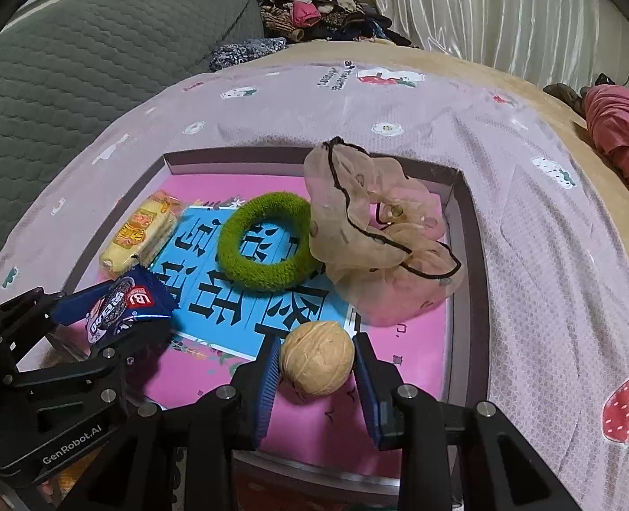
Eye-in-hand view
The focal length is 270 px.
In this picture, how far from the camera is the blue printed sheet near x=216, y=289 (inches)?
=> 6.7in
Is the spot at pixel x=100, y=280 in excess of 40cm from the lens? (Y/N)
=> N
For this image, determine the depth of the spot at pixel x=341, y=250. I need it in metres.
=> 0.131m
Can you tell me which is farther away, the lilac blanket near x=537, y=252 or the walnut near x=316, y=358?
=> The lilac blanket
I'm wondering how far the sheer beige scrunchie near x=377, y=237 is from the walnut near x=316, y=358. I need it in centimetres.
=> 6.4cm
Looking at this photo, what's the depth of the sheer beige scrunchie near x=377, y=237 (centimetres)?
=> 12.7cm
